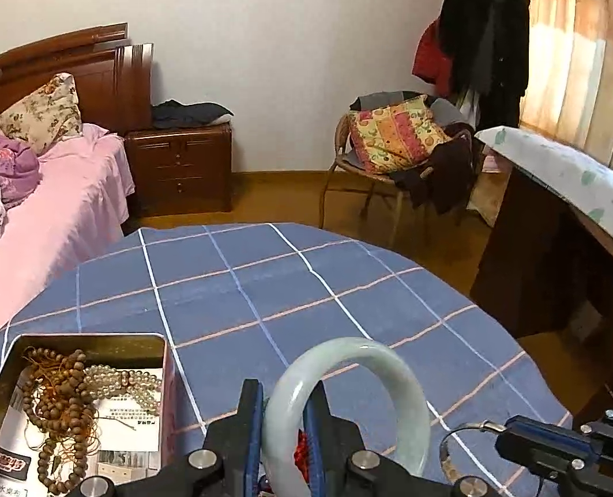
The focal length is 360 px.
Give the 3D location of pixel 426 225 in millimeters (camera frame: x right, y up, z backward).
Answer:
(603, 127, -1723)

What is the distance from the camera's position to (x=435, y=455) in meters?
0.23

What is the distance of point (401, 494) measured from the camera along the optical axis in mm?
60

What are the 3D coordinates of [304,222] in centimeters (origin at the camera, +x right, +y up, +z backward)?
(-1.1, 13.9, -186.7)

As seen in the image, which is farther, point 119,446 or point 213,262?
point 213,262

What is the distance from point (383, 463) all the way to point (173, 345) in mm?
281

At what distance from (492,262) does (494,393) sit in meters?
1.17

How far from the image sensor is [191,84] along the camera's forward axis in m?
1.82

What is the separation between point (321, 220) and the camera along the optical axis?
5.530 feet

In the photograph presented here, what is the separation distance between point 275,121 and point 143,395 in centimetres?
207.2

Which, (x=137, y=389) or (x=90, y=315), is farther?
(x=90, y=315)

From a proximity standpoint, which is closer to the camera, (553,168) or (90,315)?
(90,315)

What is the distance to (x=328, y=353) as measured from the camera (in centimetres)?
11.9

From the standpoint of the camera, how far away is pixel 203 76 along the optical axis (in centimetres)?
182.4

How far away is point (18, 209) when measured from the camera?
0.84 meters

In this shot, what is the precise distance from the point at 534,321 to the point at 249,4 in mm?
2134

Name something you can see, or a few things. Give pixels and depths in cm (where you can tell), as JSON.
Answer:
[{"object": "blue checked cloth", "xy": [276, 293], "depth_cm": 38.8}, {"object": "pale jade bangle", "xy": [391, 363]}]

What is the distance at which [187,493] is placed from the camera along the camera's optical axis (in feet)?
0.19
